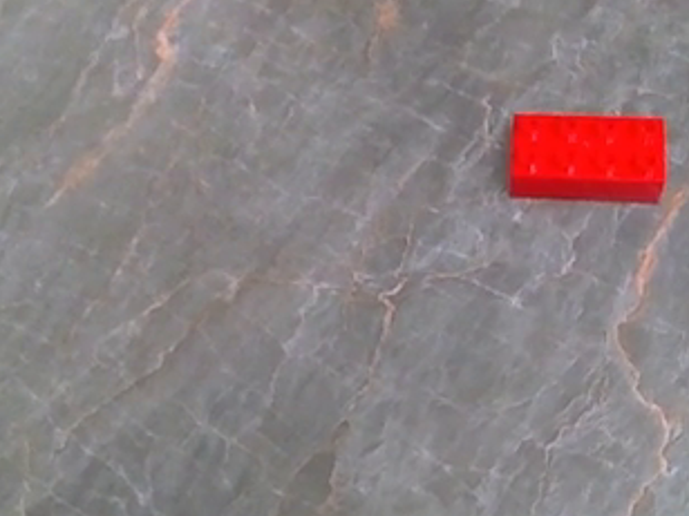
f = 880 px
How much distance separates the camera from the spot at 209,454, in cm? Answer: Its depth is about 35.2 cm.
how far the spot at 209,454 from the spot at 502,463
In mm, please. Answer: They're about 115 mm apart.
